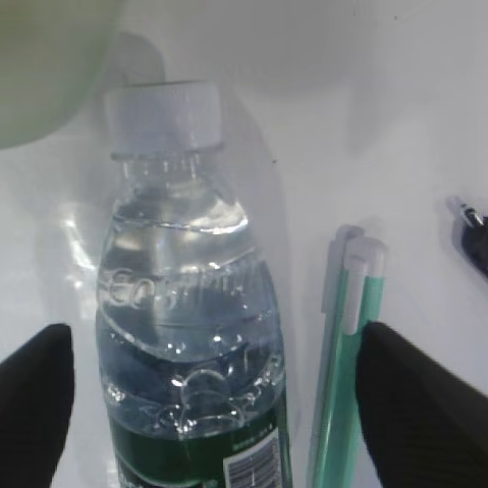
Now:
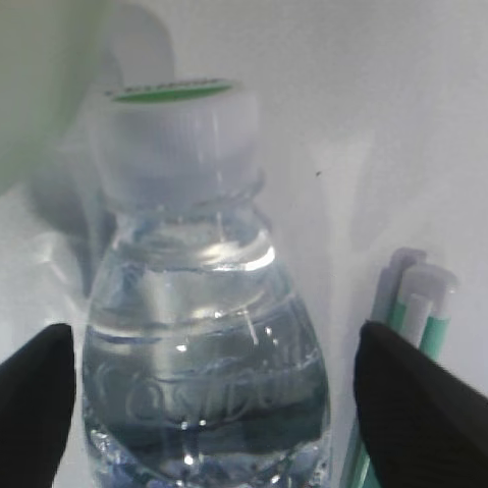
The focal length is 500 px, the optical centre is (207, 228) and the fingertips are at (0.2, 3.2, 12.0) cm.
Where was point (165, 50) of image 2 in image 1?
[157, 61]
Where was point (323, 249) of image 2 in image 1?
[281, 222]
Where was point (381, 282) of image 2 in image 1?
[330, 253]
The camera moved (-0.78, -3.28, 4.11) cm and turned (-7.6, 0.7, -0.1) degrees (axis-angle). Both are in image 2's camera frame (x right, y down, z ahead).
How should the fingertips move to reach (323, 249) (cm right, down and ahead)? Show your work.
In image 1: (281, 222)
Lens distortion: small
Corrected for the turn = (281, 222) rotated by (7.6, -0.7, 0.1) degrees = (276, 155)
Disparity in y = 155 - 249 = -94 px
Pixels from centre = 155 - 228 = -73 px
Depth = (focal length * move down - pixels from centre * move ahead) / disparity = (500 * (-3.28) - (-73) * 4.11) / (-94) = (-1640 - (-300.03)) / (-94) = -1339.97 / (-94) = 14.3 cm
Right of the camera = (x - centre x) * depth / focal length = (323 - 207) * 14.3 / 500 = 3.3 cm
Down from the camera = (y - centre y) * depth / focal length = (249 - 228) * 14.3 / 500 = 0.6 cm
From the fingertips = (right, down, depth) - fingertips = (3.3, 0.6, 14.3) - (0.2, 3.2, 12.0) = (3.1, -2.6, 2.3) cm
Between the fingers? no
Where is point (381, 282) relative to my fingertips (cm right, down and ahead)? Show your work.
In image 1: (330, 253)
Lens distortion: small
Corrected for the turn = (330, 253) rotated by (7.6, -0.7, 0.1) degrees = (324, 187)
Disparity in y = 187 - 282 = -95 px
Pixels from centre = 187 - 228 = -41 px
Depth = (focal length * move down - pixels from centre * move ahead) / disparity = (500 * (-3.28) - (-41) * 4.11) / (-95) = (-1640 - (-168.51)) / (-95) = -1471.49 / (-95) = 15.5 cm
Right of the camera = (x - centre x) * depth / focal length = (381 - 207) * 15.5 / 500 = 5.4 cm
Down from the camera = (y - centre y) * depth / focal length = (282 - 228) * 15.5 / 500 = 1.7 cm
From the fingertips = (right, down, depth) - fingertips = (5.4, 1.7, 15.5) - (0.2, 3.2, 12.0) = (5.2, -1.5, 3.5) cm
Between the fingers? no
